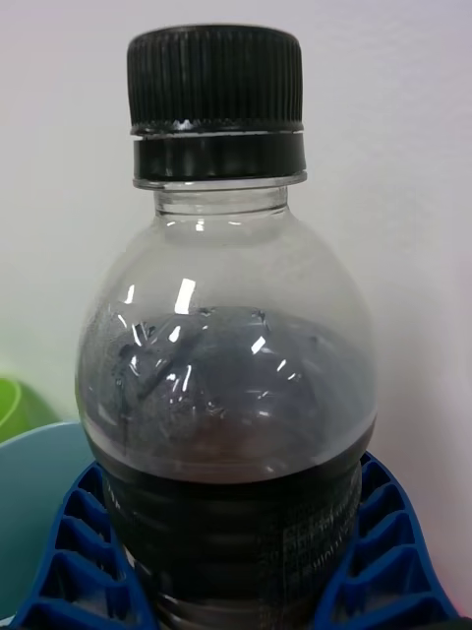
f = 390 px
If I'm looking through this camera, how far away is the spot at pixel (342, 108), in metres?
About 0.189 metres.

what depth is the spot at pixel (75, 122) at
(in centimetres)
About 23.8 centimetres.

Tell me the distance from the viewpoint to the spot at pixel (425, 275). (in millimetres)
About 212 millimetres.

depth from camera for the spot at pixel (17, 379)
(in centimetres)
About 42.8 centimetres.

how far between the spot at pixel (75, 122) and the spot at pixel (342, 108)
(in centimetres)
About 16.1 centimetres.

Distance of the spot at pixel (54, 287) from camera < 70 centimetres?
Yes.

